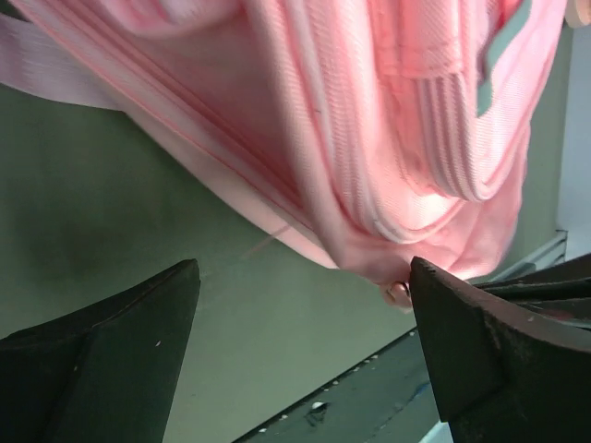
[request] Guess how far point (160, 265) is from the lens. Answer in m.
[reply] 0.160 meters
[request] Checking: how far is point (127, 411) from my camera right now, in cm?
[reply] 9.0 centimeters
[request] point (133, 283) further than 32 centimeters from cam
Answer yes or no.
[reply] no
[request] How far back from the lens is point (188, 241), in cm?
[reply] 16.8 centimeters
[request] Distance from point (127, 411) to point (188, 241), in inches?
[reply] 3.4 inches
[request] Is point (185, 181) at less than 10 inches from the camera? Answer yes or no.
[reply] yes
